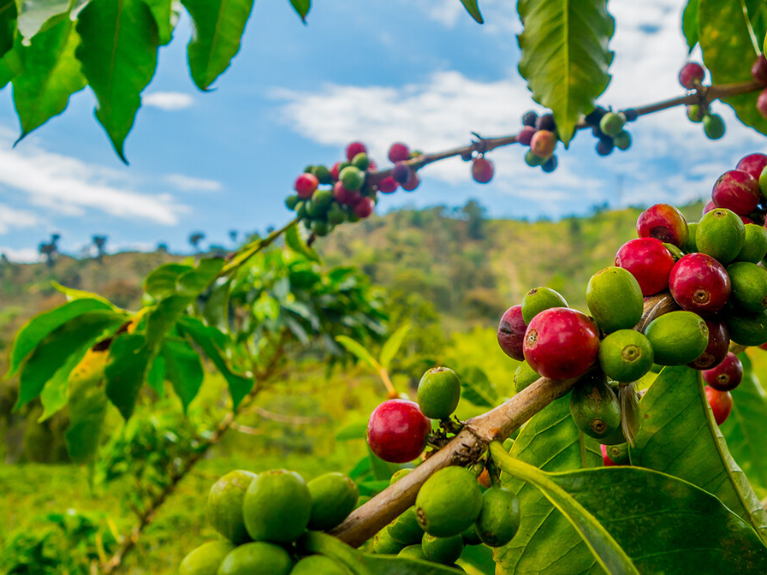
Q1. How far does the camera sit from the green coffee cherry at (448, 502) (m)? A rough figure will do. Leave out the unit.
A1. 0.11

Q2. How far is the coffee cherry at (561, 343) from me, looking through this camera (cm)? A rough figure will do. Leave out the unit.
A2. 12

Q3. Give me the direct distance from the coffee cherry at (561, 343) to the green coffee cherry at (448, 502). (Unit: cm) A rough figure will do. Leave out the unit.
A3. 3

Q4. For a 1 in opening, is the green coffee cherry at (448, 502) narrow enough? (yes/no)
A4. Yes.

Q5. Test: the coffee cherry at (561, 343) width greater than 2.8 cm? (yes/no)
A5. No.

